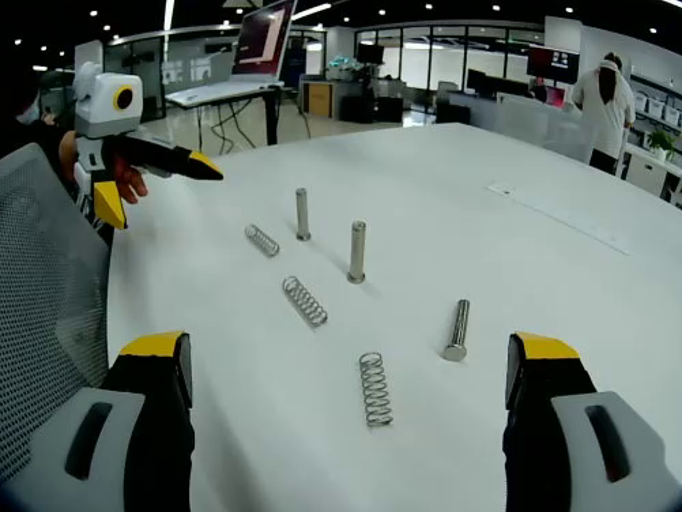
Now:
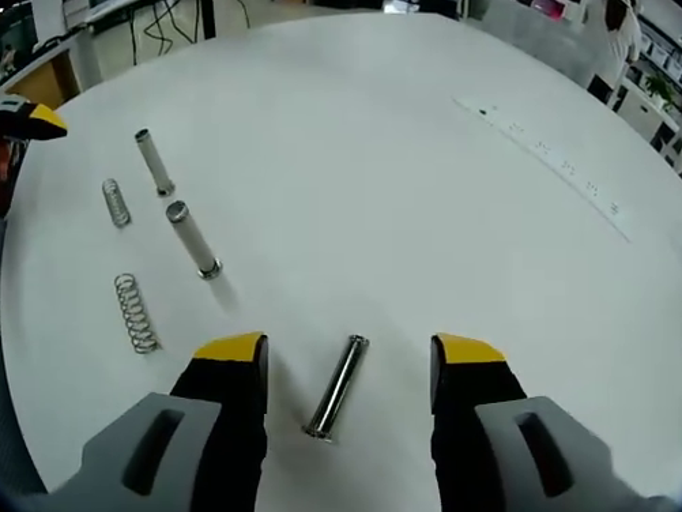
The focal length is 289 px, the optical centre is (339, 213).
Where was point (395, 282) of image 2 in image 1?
[473, 280]
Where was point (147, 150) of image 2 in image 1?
[301, 203]
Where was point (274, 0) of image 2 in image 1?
[302, 114]
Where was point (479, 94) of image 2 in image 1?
[501, 181]
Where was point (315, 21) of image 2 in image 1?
[360, 134]
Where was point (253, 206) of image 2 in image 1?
[375, 247]
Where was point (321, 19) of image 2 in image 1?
[364, 133]
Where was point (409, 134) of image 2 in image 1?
[460, 209]
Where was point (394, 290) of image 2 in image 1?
[474, 284]
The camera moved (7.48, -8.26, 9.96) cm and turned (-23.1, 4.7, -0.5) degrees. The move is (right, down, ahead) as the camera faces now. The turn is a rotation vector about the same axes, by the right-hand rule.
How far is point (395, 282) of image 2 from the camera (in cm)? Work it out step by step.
In image 1: (473, 280)
Lens distortion: too large to triangulate
Estimated depth ≈ 17.0 cm
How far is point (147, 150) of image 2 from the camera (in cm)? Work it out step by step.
In image 1: (301, 203)
Lens distortion: too large to triangulate
Estimated depth ≈ 16.8 cm
